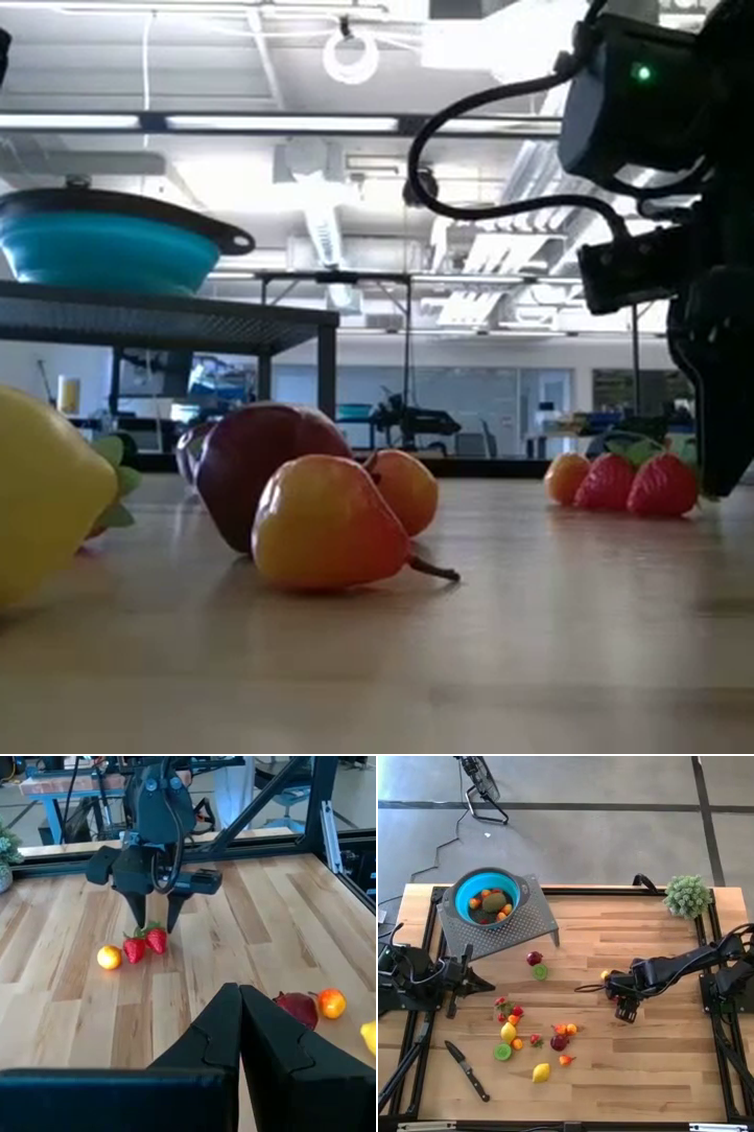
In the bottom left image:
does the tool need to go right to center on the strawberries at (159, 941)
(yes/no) no
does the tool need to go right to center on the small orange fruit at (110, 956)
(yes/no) no
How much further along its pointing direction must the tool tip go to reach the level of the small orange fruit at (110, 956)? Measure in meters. 0.325 meters
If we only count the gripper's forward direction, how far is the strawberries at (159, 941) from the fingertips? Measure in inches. 14.1 inches
